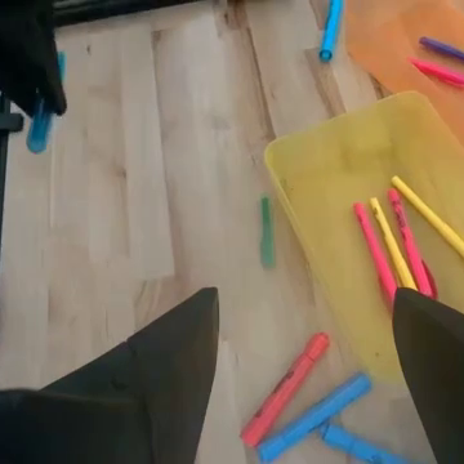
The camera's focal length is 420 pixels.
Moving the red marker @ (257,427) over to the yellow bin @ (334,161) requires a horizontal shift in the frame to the right.
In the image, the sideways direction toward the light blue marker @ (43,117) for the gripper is left.
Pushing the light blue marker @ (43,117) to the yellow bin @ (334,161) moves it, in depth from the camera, farther
